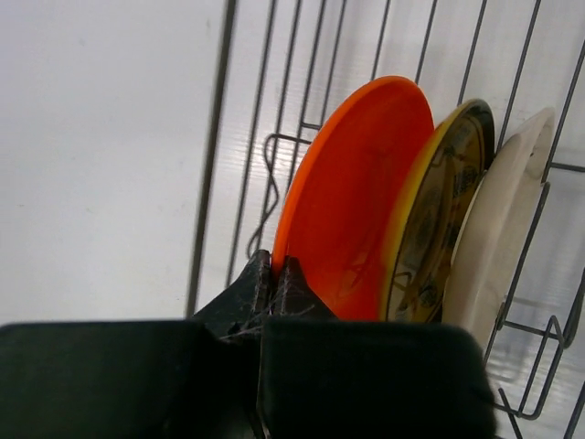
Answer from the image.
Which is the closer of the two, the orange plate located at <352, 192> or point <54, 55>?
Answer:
The orange plate located at <352, 192>.
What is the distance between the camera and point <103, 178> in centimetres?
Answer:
Around 36.0 centimetres.
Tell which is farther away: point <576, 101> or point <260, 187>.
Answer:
Point <260, 187>.
